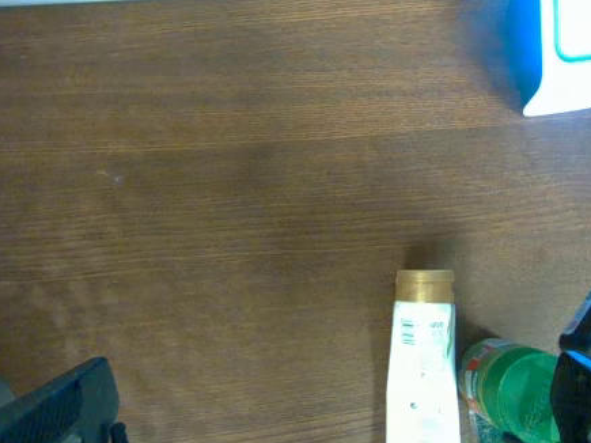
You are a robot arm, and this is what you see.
What distance separates point <307, 196> from the camera? (Unit: millimeters) Digits only.
402
How far into the scene is point <340, 294>, counting from the camera? (Unit: millimeters) Digits only.
389
How far is point <208, 207> from where the picture was taken? (Unit: millimeters) Digits only.
403
is point <219, 381> further away than 800 mm from cam
(Y/N)
N
In the actual world, point <340, 294> is how far from point <453, 142>? (Unit: millimeters) Digits only.
178
